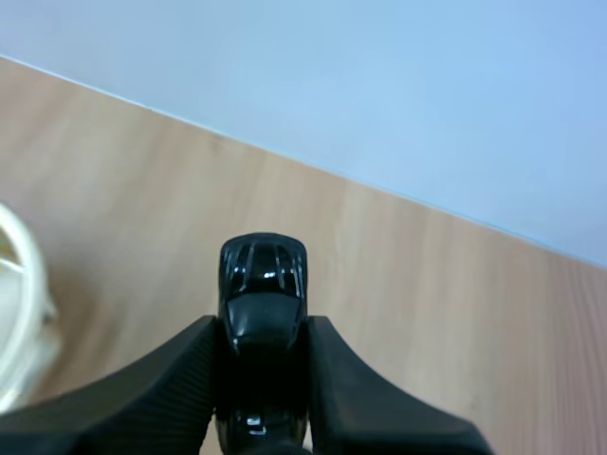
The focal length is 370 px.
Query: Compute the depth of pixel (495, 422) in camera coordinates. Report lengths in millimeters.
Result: 283
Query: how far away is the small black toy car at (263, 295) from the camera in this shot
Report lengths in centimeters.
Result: 10.8
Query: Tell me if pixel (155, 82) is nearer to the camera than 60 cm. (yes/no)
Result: yes
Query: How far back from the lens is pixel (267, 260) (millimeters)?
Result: 111
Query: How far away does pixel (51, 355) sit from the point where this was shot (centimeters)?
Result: 24.5
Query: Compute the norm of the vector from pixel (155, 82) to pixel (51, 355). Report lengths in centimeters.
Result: 22.7
